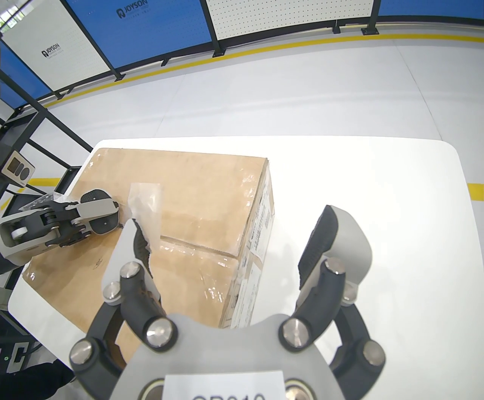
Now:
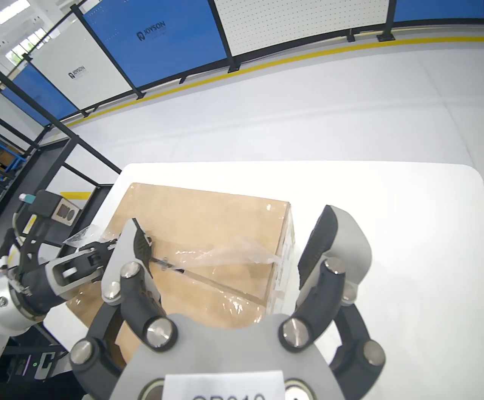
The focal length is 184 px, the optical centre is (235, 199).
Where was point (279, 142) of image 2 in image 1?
[263, 129]
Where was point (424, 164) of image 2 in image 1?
[402, 139]
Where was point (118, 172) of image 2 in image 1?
[90, 150]
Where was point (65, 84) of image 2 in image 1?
[38, 63]
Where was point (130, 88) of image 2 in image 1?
[108, 68]
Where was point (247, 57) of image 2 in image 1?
[232, 42]
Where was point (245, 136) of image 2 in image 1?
[229, 122]
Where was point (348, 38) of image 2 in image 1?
[333, 30]
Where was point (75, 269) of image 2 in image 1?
[25, 228]
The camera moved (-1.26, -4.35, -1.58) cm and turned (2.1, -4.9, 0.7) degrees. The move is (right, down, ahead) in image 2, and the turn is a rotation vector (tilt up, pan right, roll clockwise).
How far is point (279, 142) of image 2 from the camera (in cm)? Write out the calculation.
Match in image 1: (263, 129)
Lens distortion: small
Corrected for the turn = (263, 129) rotated by (-2.1, 4.9, -0.7) degrees = (278, 135)
Disparity in y = 135 - 142 = -7 px, too small to triangulate
Estimated depth ≈ 123.2 cm
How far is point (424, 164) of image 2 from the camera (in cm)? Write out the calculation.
Match in image 1: (402, 139)
Lens distortion: too large to triangulate
Estimated depth ≈ 34.1 cm
